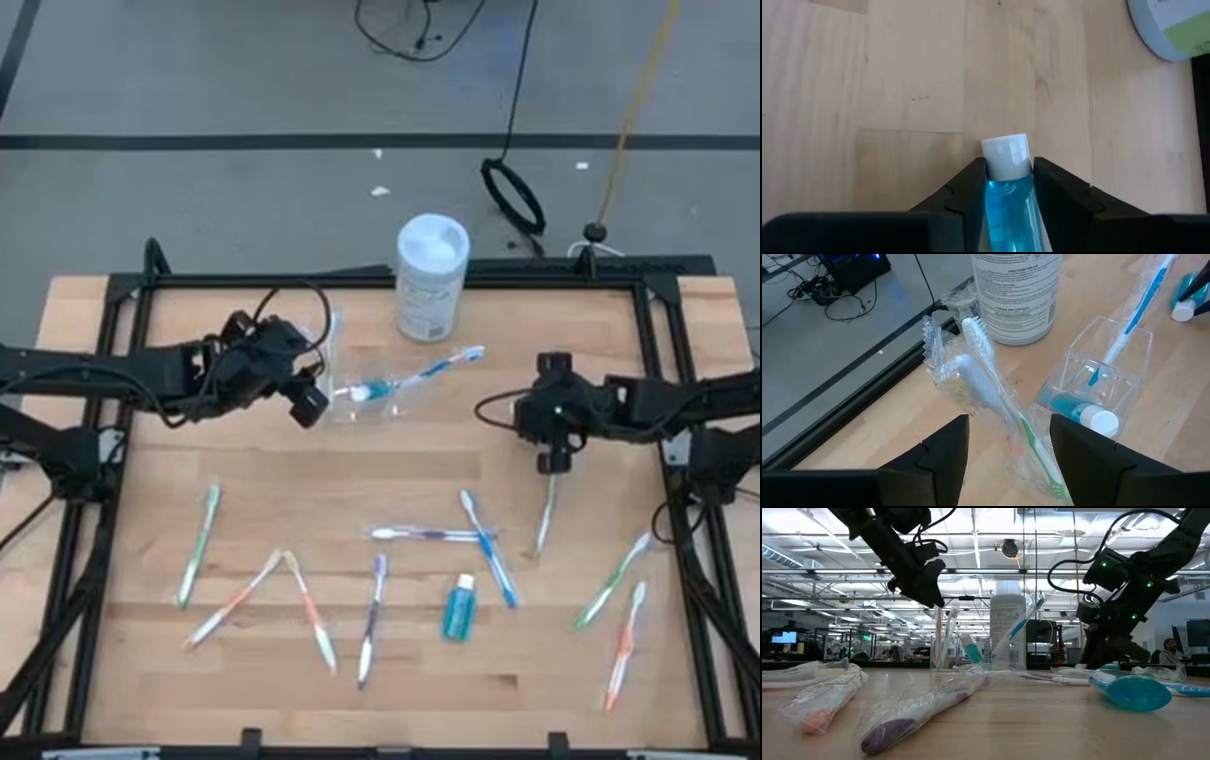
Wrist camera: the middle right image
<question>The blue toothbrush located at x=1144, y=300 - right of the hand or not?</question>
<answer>yes</answer>
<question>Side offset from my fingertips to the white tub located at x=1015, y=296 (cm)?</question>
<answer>right: 2.1 cm</answer>
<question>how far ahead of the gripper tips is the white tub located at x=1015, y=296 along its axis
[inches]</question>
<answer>approx. 6.9 in</answer>
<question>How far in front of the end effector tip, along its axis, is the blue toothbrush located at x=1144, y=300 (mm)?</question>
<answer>approx. 122 mm</answer>
